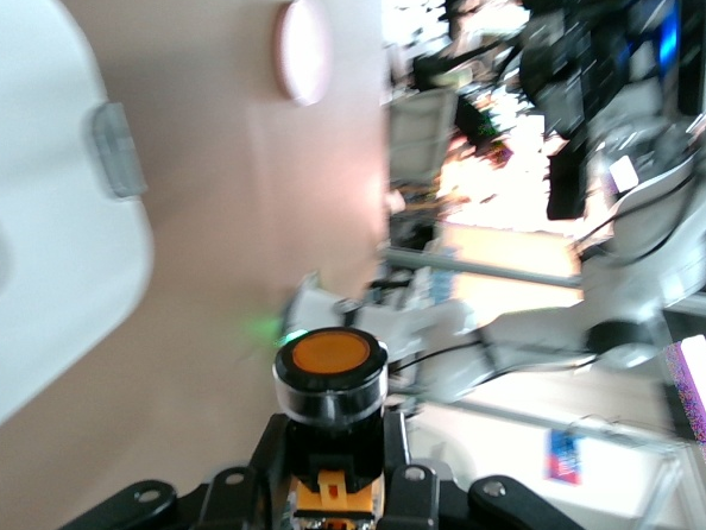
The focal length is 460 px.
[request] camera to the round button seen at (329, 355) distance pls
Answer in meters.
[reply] About 0.150 meters.
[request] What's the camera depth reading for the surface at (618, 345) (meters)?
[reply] About 0.664 meters from the camera.
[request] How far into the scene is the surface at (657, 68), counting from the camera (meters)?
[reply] Its depth is about 0.363 meters.
